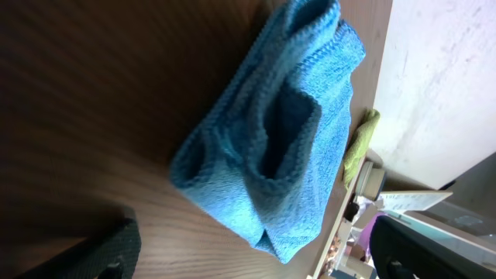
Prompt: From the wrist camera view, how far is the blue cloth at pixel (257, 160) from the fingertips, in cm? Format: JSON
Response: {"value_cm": 2.8}

